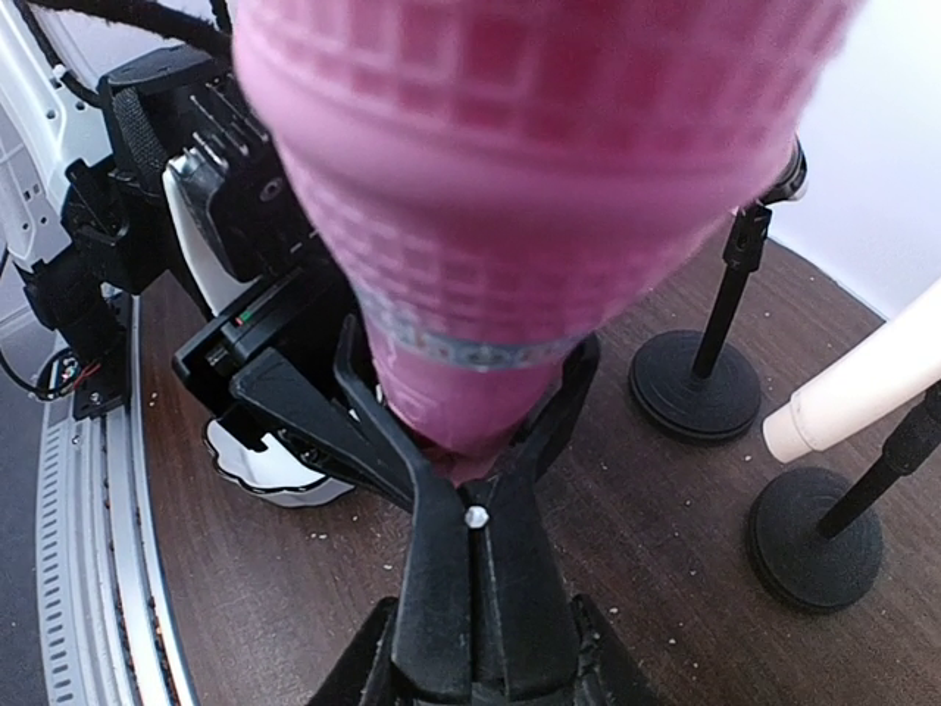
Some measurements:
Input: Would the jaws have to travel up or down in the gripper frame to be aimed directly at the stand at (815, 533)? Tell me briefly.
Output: You'd move down.
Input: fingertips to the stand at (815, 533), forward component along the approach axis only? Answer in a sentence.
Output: The approach depth from the fingertips to the stand at (815, 533) is about 131 millimeters.
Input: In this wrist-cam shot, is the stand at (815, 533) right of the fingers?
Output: Yes
